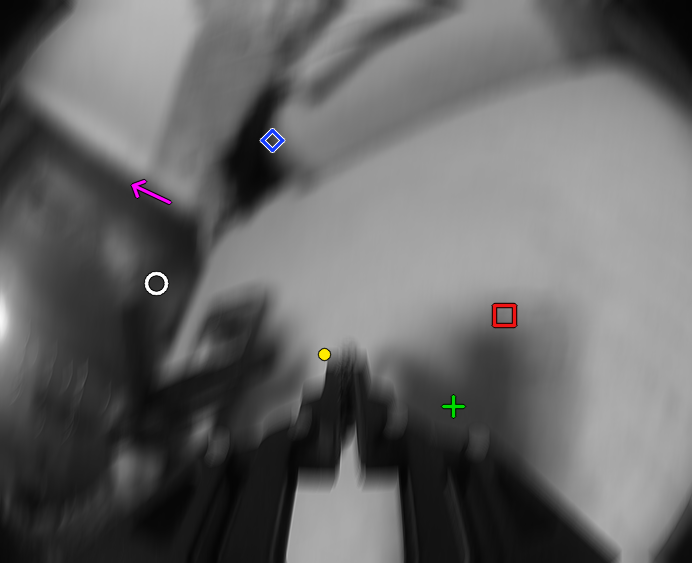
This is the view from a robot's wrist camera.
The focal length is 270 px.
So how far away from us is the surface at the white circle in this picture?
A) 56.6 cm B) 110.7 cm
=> B)
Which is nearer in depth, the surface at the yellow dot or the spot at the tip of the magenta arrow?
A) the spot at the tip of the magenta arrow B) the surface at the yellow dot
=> B)
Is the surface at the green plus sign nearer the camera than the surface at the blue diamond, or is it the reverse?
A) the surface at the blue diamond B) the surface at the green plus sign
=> B)
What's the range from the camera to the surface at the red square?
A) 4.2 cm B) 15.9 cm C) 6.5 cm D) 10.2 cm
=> B)
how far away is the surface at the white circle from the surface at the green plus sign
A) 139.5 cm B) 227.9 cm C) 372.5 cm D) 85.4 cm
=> A)
